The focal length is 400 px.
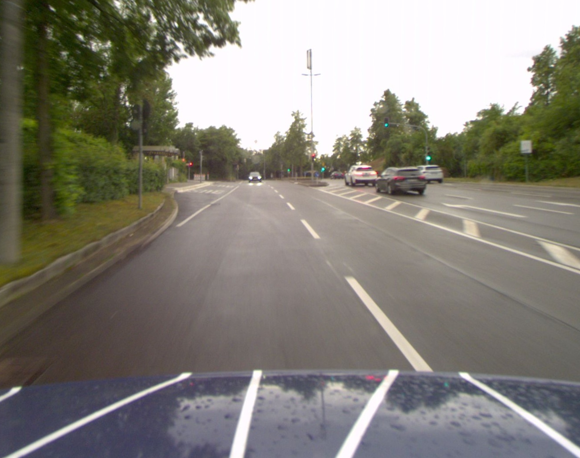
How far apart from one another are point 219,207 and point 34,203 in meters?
9.23

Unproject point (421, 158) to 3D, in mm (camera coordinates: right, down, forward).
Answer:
(17026, -9460, 53895)

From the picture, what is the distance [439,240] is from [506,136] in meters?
27.8

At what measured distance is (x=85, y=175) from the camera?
959 centimetres

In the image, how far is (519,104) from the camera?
40.9 metres

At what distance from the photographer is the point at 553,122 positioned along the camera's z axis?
28132mm

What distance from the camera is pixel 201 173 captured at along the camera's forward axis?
69.4 meters

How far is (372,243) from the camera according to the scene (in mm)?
8955

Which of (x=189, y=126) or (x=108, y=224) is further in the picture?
(x=189, y=126)

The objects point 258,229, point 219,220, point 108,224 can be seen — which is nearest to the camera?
point 108,224

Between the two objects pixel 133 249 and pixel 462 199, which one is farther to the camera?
pixel 462 199

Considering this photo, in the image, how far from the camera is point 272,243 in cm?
890

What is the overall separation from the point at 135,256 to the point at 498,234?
26.6ft

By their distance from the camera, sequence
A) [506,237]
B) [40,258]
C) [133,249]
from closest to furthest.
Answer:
[40,258], [133,249], [506,237]

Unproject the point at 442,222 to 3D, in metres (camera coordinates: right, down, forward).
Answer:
(4.29, -0.25, 12.05)

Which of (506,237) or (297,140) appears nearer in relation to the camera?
(506,237)

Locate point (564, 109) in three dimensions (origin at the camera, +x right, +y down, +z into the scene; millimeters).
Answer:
(18292, -8173, 27708)

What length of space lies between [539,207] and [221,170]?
209ft

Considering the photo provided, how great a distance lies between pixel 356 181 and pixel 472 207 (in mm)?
16090

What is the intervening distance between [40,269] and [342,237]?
20.7ft

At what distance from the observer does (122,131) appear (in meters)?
26.5

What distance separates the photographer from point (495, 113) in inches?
1666

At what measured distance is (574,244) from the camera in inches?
347
